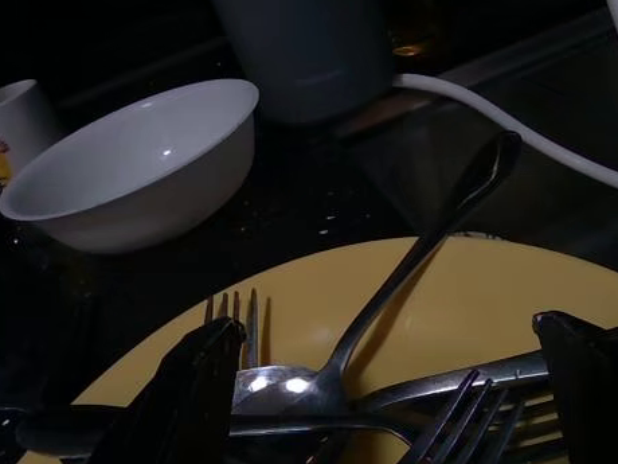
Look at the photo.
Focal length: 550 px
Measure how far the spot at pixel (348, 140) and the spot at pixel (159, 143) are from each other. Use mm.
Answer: 129
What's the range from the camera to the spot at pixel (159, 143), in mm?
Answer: 360
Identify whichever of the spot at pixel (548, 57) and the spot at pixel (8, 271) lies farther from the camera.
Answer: spot at pixel (548, 57)
